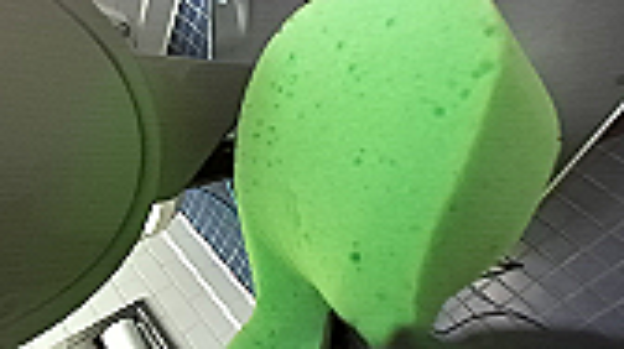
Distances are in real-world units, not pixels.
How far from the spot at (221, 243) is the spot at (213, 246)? around 49 millimeters
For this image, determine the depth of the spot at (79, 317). around 940 millimeters
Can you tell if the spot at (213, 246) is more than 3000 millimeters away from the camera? no
